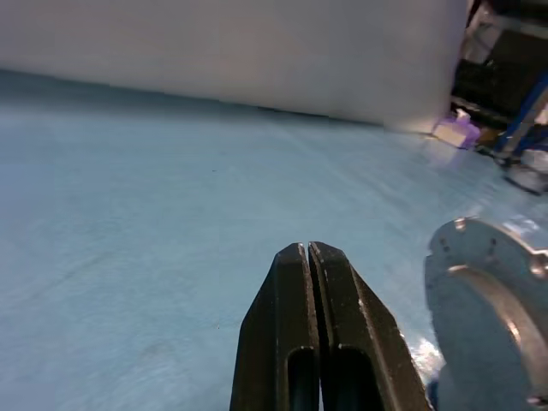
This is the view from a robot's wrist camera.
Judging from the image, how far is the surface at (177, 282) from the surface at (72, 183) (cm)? approximately 11.4 centimetres
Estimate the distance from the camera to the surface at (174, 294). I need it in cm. approximately 19.4 centimetres
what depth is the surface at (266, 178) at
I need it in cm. approximately 35.1 centimetres
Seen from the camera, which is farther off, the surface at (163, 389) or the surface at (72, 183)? the surface at (72, 183)
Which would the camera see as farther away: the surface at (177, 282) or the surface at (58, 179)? the surface at (58, 179)
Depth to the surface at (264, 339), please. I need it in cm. approximately 6.6 centimetres
